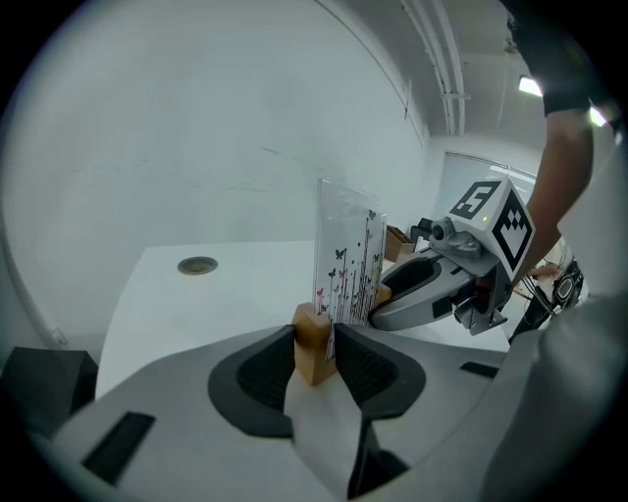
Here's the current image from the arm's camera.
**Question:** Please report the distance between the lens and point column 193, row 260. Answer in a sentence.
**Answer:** The distance from the camera to point column 193, row 260 is 22.7 centimeters.

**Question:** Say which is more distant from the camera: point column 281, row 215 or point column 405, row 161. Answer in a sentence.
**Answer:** Comparing point column 281, row 215 with point column 405, row 161, the object at greater depth is point column 405, row 161.

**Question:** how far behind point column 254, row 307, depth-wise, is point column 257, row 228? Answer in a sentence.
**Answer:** Taking point column 254, row 307 as the reference, point column 257, row 228 is farther away by 41.7 centimeters.

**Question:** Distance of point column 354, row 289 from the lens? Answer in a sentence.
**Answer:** Along the camera's viewing axis, point column 354, row 289 is 11.2 centimeters out.

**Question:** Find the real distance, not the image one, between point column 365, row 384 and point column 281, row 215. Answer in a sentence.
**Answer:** A straight line from point column 365, row 384 to point column 281, row 215 would be 64.5 centimeters long.

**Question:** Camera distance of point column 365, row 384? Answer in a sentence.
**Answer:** From the look of it, point column 365, row 384 is 6.2 centimeters from the camera.

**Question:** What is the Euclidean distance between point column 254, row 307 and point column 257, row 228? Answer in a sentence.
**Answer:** The Euclidean distance from point column 254, row 307 to point column 257, row 228 measures 47.7 centimeters.

